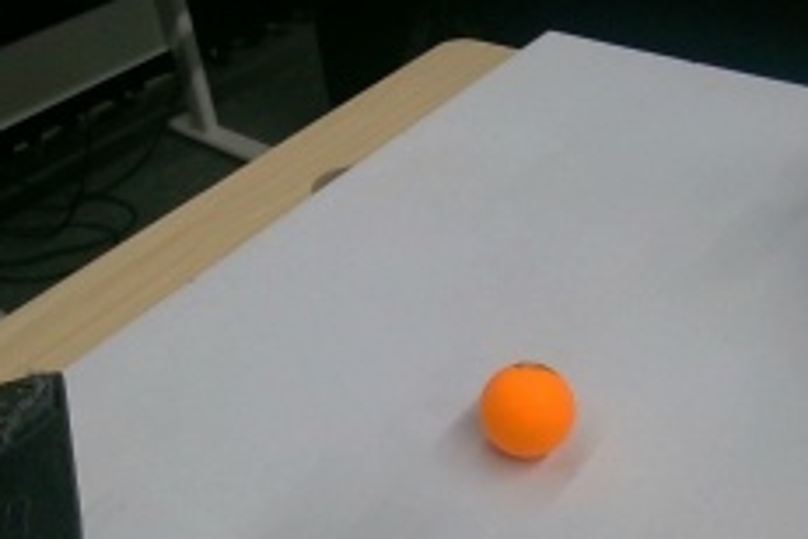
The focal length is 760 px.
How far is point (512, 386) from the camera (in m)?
0.316
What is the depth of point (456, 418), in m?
0.359
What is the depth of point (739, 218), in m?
0.442
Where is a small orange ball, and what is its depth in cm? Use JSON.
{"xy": [529, 411], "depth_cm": 31.1}
